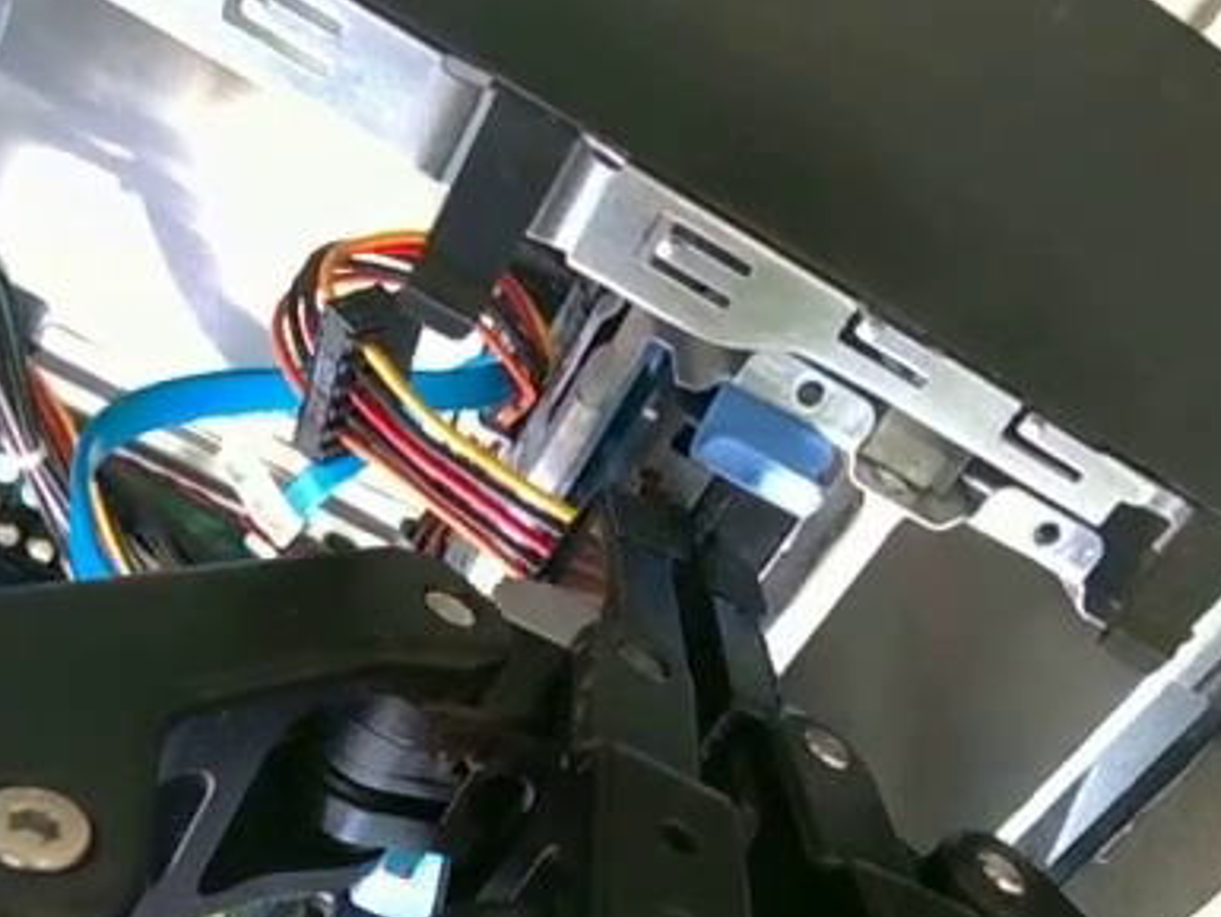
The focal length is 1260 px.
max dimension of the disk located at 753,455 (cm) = 2
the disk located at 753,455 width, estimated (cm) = 1
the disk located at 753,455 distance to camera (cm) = 15
